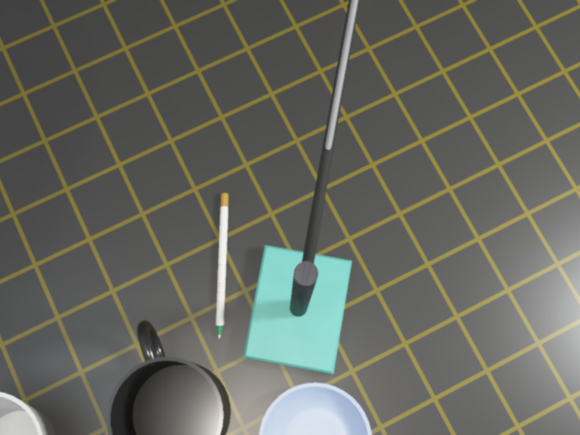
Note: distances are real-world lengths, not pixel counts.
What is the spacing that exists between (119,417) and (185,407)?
7.3cm

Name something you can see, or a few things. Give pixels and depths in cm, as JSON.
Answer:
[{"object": "pen", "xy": [222, 262], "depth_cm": 67.9}, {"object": "mug", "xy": [167, 395], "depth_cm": 65.4}]

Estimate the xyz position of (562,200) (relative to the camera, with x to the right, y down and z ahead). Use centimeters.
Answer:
(26.1, -1.6, 70.5)

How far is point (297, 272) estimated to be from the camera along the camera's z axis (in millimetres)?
474

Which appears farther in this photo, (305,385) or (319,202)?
(305,385)

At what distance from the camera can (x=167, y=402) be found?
0.65 meters

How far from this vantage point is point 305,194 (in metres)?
0.70

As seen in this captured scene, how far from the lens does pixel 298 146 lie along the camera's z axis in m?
0.71

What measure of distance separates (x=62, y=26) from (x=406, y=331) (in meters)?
0.46

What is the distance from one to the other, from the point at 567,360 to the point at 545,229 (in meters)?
0.12

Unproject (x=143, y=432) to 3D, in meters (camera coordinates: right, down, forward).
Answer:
(-0.129, 0.190, 0.646)

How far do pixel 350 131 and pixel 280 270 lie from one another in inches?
6.18

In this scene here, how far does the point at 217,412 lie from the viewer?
65.1 cm

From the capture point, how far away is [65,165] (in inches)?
27.82

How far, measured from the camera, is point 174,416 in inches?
25.57

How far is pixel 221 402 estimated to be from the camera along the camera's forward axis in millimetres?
567

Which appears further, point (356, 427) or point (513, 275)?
point (513, 275)

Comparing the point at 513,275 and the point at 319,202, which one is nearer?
the point at 319,202
